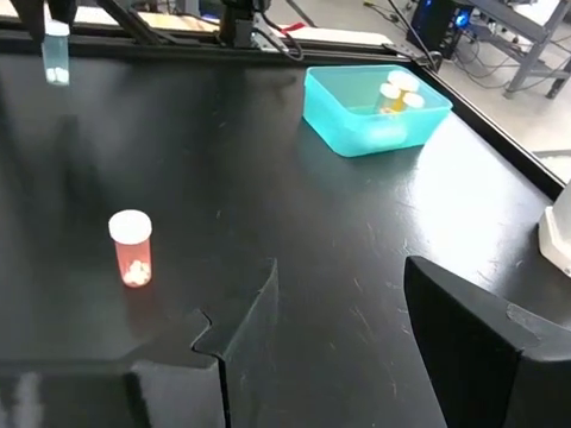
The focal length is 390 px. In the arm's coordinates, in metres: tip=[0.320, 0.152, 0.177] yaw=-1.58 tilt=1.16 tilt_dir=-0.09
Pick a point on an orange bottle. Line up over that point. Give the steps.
Orange bottle: pixel (130, 247)
Where the gripper would land: below the image
Offset right in the image ~ -0.113 m
Offset up in the image ~ 0.110 m
Image right, in the arm's axes = (cos(yaw), sin(yaw)) = (cos(-1.58), sin(-1.58)) = (-0.009, -1.000)
Image up, in the arm's axes = (-sin(yaw), cos(yaw)) = (1.000, -0.009)
Move = offset right * image right + offset up * image up = -0.113 * (-0.009, -1.000) + 0.110 * (1.000, -0.009) = (0.111, 0.112) m
New position = tip + move = (0.320, 0.152) + (0.111, 0.112) = (0.431, 0.264) m
Length of the move = sqrt(0.111**2 + 0.112**2) = 0.158 m
Lined up to begin with (within 0.02 m)? 0.158 >= 0.02, so no
